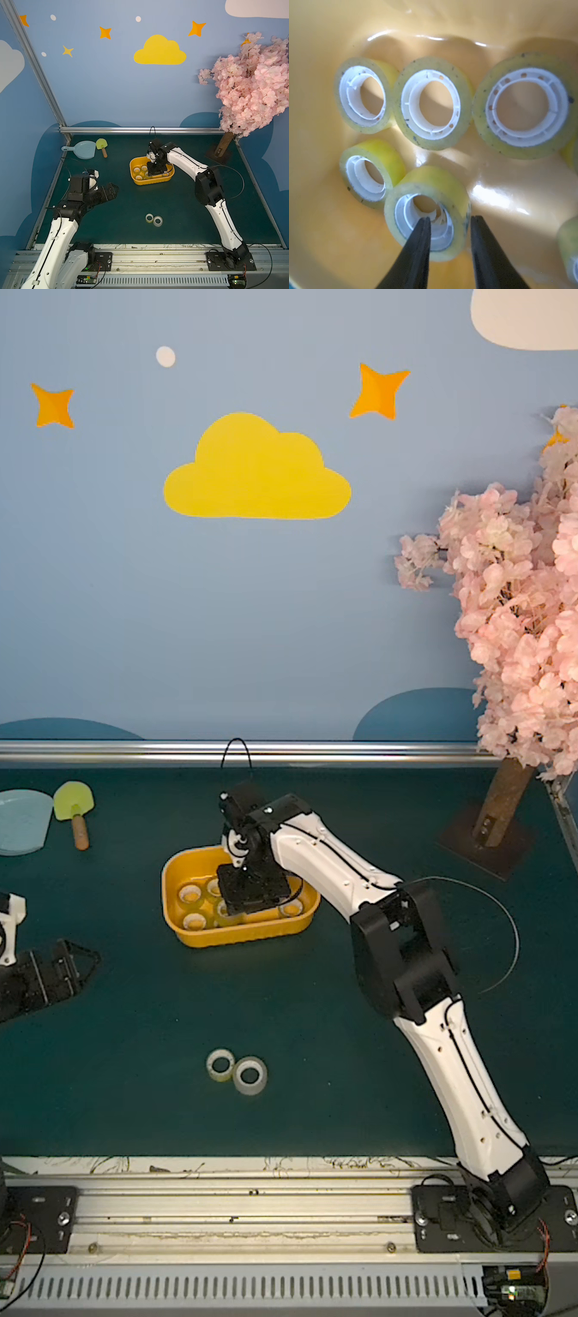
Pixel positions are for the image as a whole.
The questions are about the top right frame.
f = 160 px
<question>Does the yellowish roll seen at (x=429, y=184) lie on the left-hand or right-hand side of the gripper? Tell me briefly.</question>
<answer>For the yellowish roll seen at (x=429, y=184), it's left.</answer>
